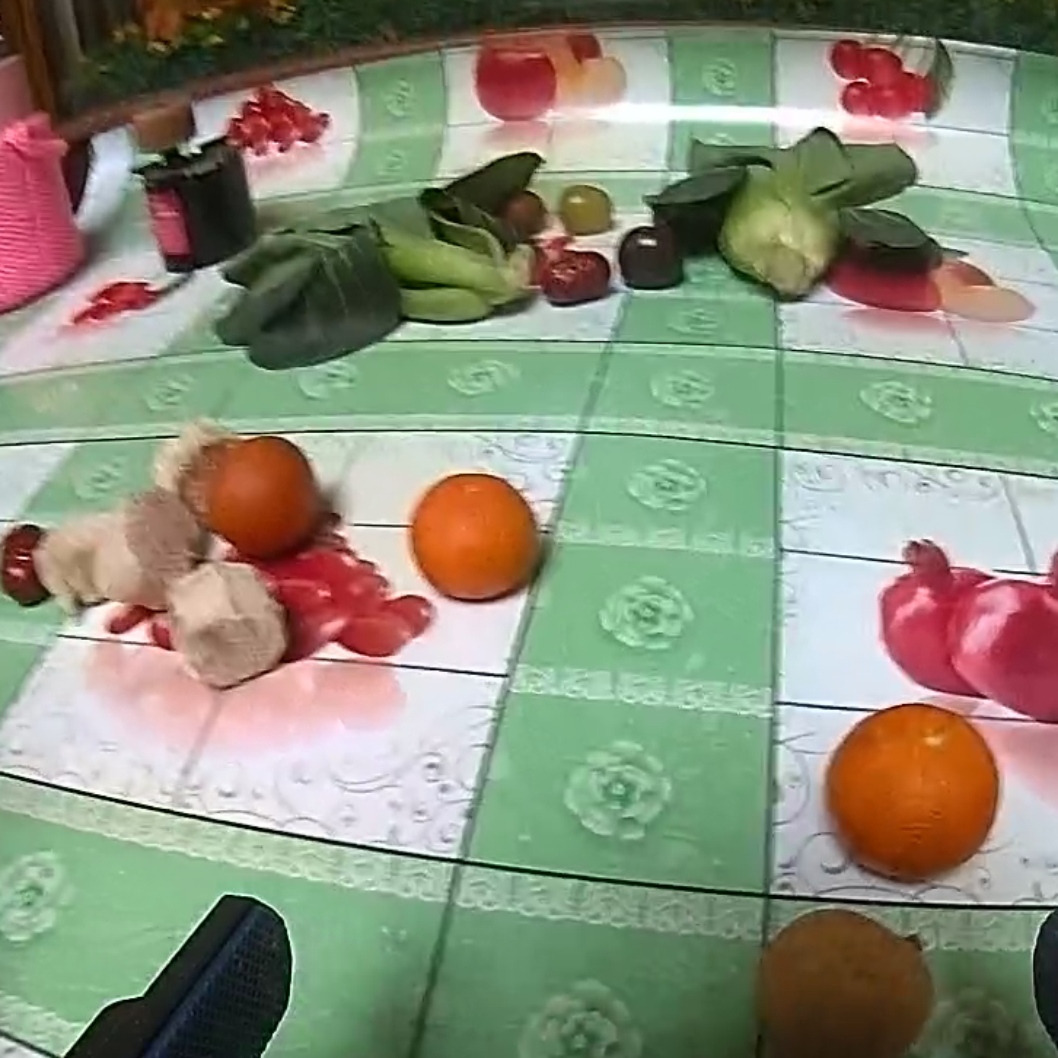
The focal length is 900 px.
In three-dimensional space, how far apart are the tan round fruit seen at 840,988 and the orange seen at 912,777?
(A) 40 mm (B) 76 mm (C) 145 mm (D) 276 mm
A
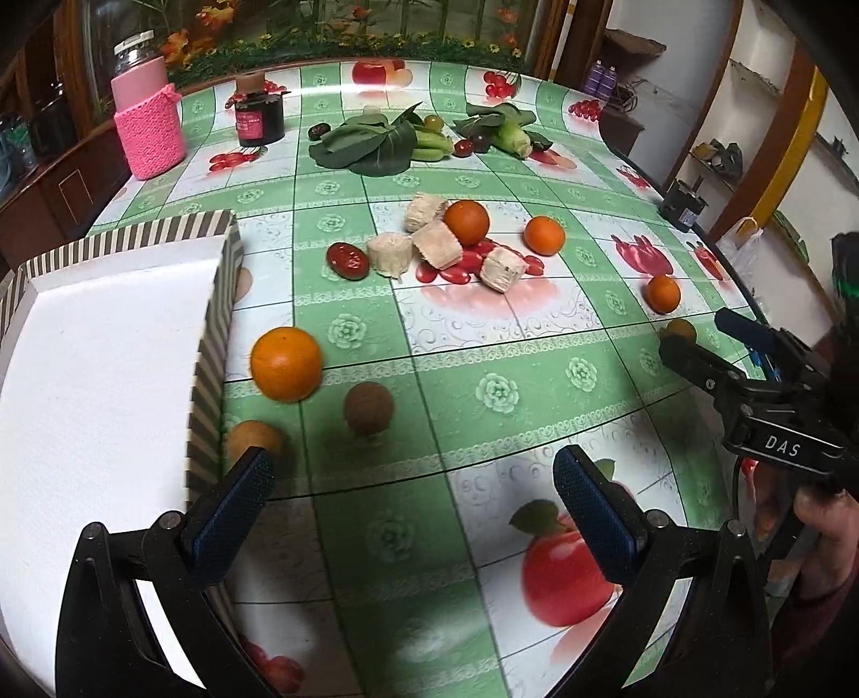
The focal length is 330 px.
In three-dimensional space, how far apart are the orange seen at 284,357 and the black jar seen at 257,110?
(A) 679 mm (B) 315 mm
B
